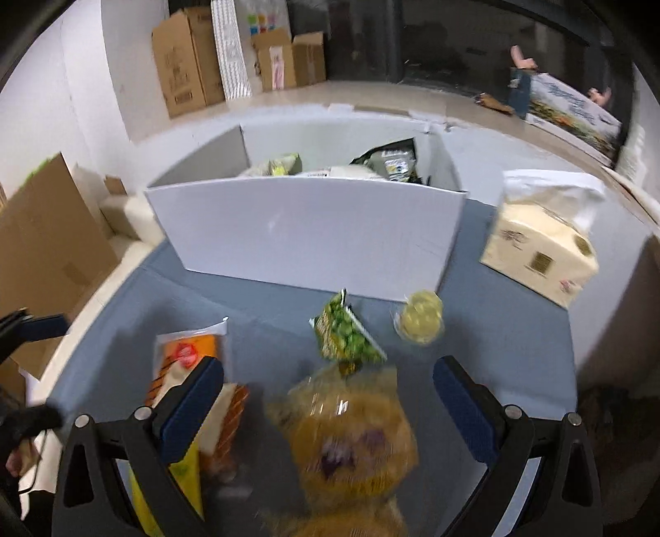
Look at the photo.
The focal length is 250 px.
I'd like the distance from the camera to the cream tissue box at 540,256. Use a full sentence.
Along the camera's viewing axis, the cream tissue box at 540,256 is 19.0 centimeters out.

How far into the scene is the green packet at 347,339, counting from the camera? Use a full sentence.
From where the picture was taken, the green packet at 347,339 is about 17.1 centimeters away.

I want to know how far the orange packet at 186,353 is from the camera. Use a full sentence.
The range from the camera to the orange packet at 186,353 is 19.5 centimeters.

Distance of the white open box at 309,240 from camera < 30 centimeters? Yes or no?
yes

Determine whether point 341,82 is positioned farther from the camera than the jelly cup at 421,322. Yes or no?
yes

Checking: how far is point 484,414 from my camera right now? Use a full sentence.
Point 484,414 appears at a camera distance of 6.2 centimeters.

